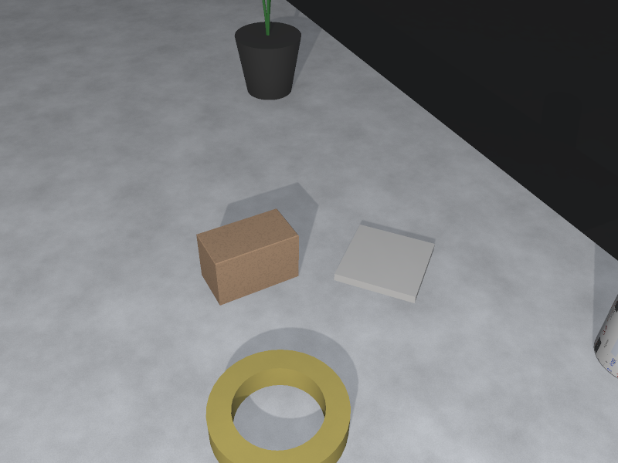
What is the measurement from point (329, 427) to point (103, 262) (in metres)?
0.312

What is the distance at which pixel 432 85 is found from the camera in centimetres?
246.4

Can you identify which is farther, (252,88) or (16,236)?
(252,88)

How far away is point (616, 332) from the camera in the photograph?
530 millimetres

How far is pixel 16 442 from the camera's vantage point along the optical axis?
19.47 inches

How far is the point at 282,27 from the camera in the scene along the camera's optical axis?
3.000 ft

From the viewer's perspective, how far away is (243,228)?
2.008 feet

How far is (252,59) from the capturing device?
874 millimetres

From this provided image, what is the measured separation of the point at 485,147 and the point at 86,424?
6.077ft

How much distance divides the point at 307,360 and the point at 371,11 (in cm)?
279.9

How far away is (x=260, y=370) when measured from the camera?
1.713 ft

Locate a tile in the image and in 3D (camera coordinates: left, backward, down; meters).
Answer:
(385, 263), at (-0.080, -0.646, 0.034)

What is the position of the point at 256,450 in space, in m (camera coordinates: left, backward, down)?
(0.040, -0.467, 0.165)

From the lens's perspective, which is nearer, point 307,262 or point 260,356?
point 260,356

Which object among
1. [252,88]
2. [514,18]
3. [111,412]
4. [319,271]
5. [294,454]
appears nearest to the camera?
[294,454]

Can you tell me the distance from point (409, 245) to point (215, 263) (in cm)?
21.8

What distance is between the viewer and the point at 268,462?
460mm

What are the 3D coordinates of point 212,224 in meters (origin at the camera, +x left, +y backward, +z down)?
(0.110, -0.703, -0.007)
